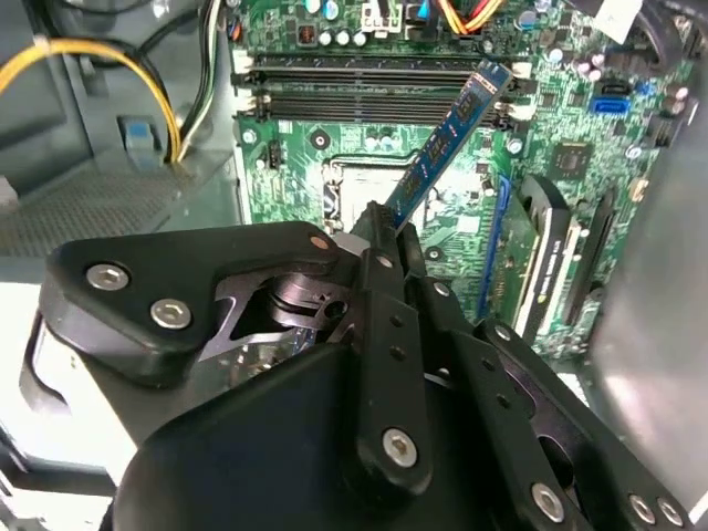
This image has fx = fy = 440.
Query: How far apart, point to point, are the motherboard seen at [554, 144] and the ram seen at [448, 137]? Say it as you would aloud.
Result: one hundred thirty-one millimetres
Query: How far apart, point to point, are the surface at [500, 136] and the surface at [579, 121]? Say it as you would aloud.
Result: forty-two millimetres
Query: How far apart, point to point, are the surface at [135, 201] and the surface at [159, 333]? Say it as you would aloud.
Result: one hundred seventy-seven millimetres
